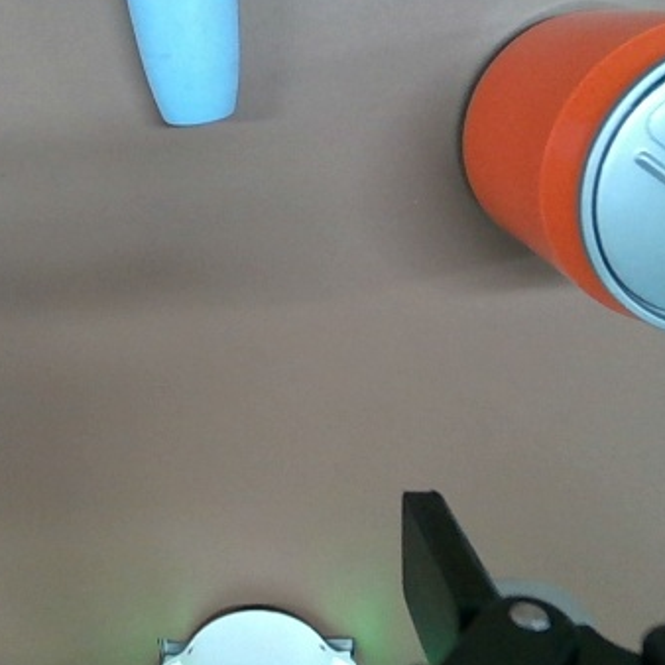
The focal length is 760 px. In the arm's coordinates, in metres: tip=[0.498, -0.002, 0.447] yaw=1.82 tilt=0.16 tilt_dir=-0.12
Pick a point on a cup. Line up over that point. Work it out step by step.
Cup: at (658, 176)
Where the gripper would land: (241, 153)
Gap right in the picture ≈ 0.221 m
Gap up in the picture ≈ 0.021 m, after correcting for the viewing angle (in raw pixels, the point is below the landing spot)
Picture right, in the arm's axes = (cos(yaw), sin(yaw)) = (cos(1.82), sin(1.82)) = (-0.247, 0.969)
Picture up, in the arm's axes = (-sin(yaw), cos(yaw)) = (-0.969, -0.247)
Move = gap right × picture right + gap up × picture up = 0.221 × (-0.247, 0.969) + 0.021 × (-0.969, -0.247) = (-0.075, 0.209) m
New position = tip + move = (0.498, -0.002) + (-0.075, 0.209) = (0.423, 0.207) m
Distance to move = √((-0.075)² + 0.209²) = 0.222 m
Already lined up (within 0.02 m)? 0.222 ≥ 0.02, so no
